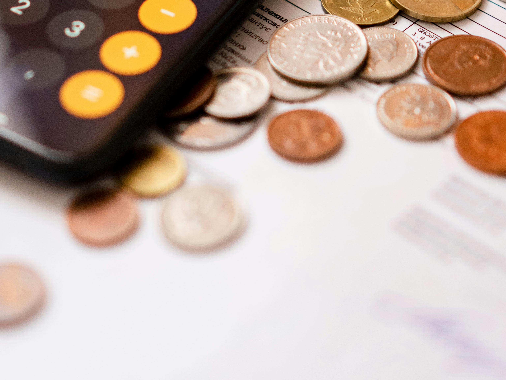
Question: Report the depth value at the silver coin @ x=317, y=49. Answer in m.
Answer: roughly 0.283 meters

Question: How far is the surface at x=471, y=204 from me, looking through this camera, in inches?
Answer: roughly 10.3 inches

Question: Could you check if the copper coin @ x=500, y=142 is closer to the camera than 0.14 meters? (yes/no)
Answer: no

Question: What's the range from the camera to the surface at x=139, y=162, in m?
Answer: roughly 0.266 meters

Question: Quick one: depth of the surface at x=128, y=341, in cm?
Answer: roughly 24.7 centimeters

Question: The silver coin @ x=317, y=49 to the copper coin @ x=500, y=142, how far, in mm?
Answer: roughly 45 millimeters

